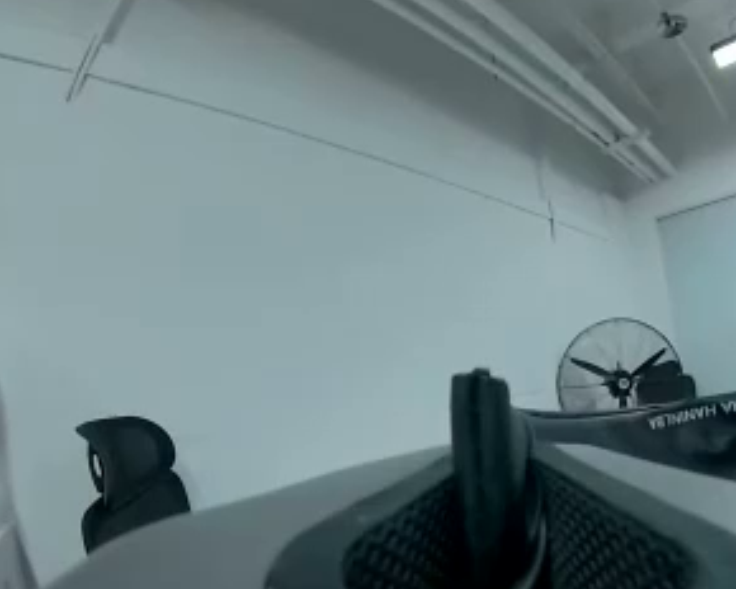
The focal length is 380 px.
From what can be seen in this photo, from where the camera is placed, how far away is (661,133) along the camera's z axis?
2.65 meters

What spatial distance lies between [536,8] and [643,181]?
6.193 feet

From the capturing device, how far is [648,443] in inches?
7.09

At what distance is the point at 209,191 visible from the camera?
4.498 ft

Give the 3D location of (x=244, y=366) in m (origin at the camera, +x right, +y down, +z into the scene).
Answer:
(-0.411, 0.239, 1.329)

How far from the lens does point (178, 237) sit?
4.271ft

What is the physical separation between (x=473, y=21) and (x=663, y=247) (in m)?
2.59

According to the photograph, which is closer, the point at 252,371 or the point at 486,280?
the point at 252,371

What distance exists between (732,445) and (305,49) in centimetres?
203.6

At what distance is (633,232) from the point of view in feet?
9.52

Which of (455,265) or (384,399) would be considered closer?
(384,399)

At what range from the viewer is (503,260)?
2.03 metres

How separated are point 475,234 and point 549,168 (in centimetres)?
108.5

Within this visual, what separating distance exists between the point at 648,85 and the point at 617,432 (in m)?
3.98

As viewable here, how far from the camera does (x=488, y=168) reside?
2128 mm

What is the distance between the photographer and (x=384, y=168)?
175.8 centimetres

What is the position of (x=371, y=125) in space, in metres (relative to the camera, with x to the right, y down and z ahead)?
(-0.013, -0.802, 1.769)

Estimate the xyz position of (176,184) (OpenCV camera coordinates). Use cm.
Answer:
(-67.5, -35.7, 131.9)

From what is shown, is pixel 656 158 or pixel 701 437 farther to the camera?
pixel 656 158

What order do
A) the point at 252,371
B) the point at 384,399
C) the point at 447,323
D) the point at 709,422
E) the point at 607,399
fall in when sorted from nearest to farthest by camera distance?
1. the point at 709,422
2. the point at 252,371
3. the point at 384,399
4. the point at 447,323
5. the point at 607,399

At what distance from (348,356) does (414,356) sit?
0.30 metres

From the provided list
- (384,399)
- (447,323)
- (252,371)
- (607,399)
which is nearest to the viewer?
(252,371)

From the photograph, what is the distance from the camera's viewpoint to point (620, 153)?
2.39m
